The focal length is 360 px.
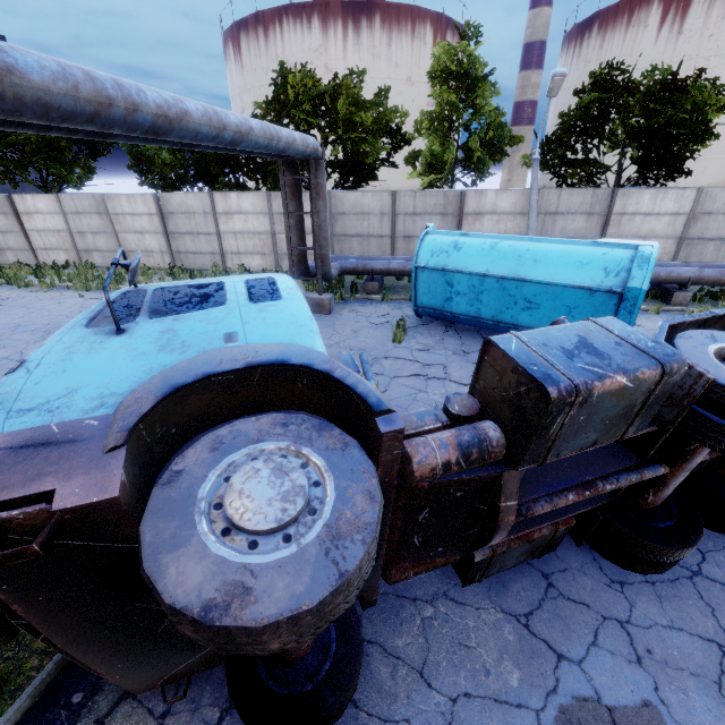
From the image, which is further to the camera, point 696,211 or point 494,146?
point 494,146

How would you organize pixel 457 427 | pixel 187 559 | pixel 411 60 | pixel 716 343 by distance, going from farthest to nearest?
pixel 411 60, pixel 716 343, pixel 457 427, pixel 187 559

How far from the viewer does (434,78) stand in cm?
1905

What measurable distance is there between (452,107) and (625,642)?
21895 mm

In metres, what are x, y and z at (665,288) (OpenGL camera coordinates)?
(11.10, 2.72, -13.27)

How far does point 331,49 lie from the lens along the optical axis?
6388cm

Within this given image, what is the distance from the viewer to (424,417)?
3047 mm

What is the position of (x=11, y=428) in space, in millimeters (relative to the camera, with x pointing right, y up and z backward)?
(-2108, -398, -2180)

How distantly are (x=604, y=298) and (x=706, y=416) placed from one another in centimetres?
590

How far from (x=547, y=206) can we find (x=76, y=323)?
16.7 meters

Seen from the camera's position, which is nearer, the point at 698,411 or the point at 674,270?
the point at 698,411

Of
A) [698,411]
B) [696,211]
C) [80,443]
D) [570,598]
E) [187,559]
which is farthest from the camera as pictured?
[696,211]

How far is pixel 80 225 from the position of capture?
1920 centimetres

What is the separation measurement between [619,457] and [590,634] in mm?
1871

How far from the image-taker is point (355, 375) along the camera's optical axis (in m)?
2.64

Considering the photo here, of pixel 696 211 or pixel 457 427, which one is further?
pixel 696 211

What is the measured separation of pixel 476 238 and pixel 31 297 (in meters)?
17.8

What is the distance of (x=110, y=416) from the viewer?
2.29m

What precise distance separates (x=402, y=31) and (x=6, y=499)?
8698 cm

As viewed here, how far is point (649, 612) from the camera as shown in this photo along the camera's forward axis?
3.98 m

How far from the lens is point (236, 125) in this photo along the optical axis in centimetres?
638

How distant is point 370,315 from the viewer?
12.6 metres

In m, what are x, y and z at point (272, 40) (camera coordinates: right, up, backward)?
(-16.33, 58.46, -65.75)
